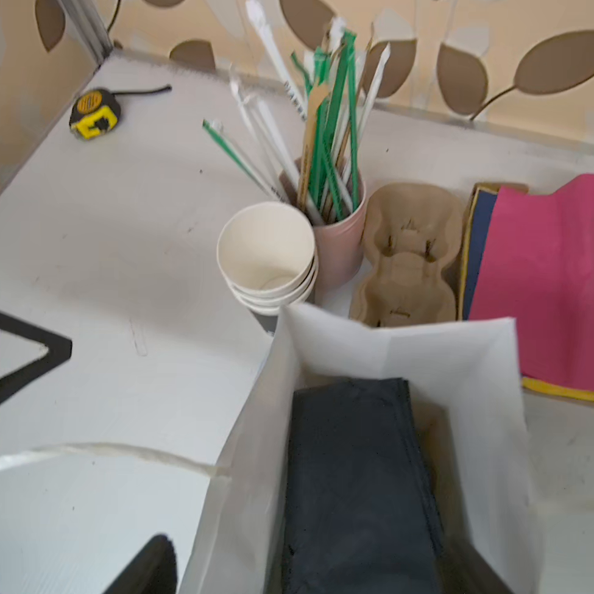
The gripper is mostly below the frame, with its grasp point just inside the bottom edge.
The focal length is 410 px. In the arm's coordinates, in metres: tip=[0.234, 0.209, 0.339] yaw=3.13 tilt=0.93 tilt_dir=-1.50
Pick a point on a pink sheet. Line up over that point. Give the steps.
Pink sheet: at (563, 276)
Spot straight below the gripper: (332, 553)
Gap right in the image ≈ 0.235 m
Gap up in the image ≈ 0.238 m
Image right, in the arm's axes = (cos(yaw), sin(yaw)) = (cos(3.13), sin(3.13)) = (-1.000, 0.012)
Image up, in the arm's axes = (-sin(yaw), cos(yaw)) = (-0.012, -1.000)
Move = gap right × image right + gap up × image up = 0.235 × (-1.000, 0.012) + 0.238 × (-0.012, -1.000) = (-0.238, -0.235) m
Target = tip + move = (0.234, 0.209) + (-0.238, -0.235) = (-0.004, -0.026) m
Distance to move = √((-0.238)² + (-0.235)²) = 0.334 m
Already lined up (within 0.02 m)? 0.334 ≥ 0.02, so no
